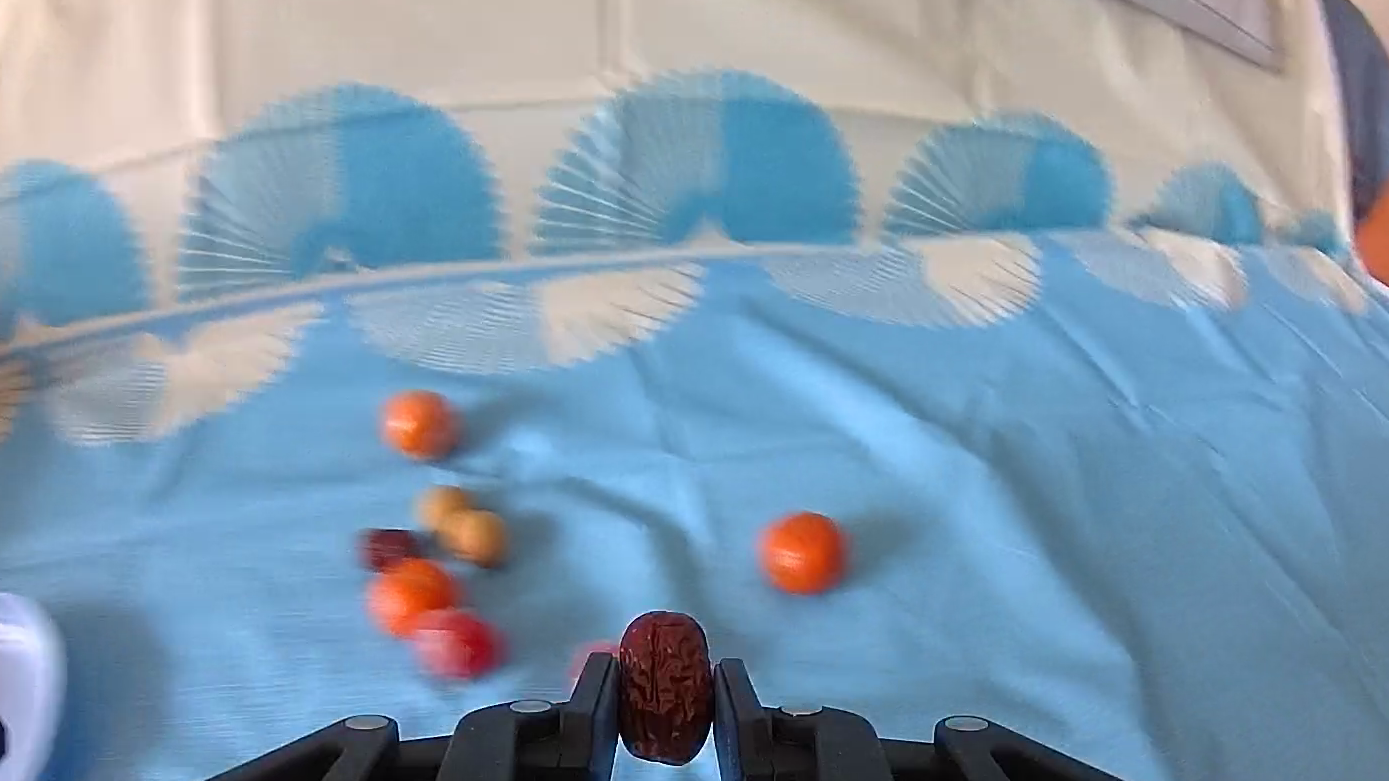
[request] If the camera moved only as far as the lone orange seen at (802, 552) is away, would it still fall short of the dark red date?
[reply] No.
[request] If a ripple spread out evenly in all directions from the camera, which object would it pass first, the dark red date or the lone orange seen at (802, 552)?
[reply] The dark red date.
